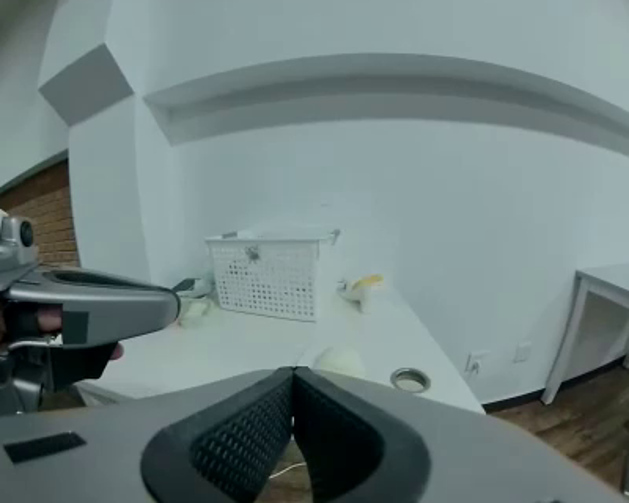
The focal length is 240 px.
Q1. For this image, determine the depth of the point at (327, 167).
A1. About 30.4 in

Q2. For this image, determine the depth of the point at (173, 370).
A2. About 15.2 in

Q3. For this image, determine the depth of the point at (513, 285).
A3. About 31.3 in

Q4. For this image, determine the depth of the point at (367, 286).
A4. About 24.1 in

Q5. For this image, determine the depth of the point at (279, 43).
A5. About 21.5 in

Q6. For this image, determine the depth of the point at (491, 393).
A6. About 35.3 in

